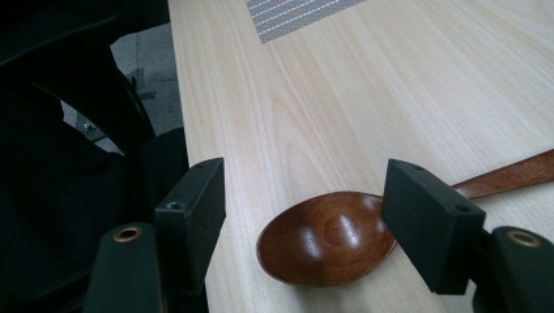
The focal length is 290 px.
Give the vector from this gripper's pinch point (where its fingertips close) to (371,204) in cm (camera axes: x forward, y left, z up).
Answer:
(2.4, -3.7, -1.6)

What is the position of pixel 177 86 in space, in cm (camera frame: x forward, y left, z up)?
(122.8, 43.1, 30.2)

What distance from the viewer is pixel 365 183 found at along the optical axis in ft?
0.499

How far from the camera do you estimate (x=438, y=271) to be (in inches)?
2.71

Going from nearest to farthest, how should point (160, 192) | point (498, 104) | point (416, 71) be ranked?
1. point (498, 104)
2. point (416, 71)
3. point (160, 192)

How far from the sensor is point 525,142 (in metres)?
0.140

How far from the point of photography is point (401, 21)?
0.653ft

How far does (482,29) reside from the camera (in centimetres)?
17.8

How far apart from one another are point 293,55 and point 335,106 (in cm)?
5.9

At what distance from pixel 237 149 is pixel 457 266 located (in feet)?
0.462

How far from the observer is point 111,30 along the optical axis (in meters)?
0.314

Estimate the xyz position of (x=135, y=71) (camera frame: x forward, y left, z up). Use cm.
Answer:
(136.6, 68.3, 41.3)

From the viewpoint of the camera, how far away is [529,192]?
130 mm

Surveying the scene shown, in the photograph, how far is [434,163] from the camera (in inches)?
5.79

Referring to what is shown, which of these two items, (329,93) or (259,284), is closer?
(259,284)

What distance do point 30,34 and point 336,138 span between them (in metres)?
0.371

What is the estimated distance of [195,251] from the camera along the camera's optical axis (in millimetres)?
70

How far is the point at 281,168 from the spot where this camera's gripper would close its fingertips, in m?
0.058

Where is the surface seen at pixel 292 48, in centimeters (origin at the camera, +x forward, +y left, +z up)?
(21.6, -1.2, 8.2)

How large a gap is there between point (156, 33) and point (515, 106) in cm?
164.2

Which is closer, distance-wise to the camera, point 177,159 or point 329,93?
point 329,93

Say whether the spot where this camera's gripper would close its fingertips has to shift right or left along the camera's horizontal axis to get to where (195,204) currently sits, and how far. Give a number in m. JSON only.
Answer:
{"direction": "left", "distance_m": 0.029}

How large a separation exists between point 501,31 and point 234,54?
0.182m

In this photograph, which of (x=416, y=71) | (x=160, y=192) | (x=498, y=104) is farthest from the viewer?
(x=160, y=192)

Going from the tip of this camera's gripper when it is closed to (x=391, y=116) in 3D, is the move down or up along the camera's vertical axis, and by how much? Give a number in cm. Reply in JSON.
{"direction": "up", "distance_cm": 3.0}

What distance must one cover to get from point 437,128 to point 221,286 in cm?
14.4

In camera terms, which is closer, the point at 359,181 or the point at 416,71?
the point at 359,181
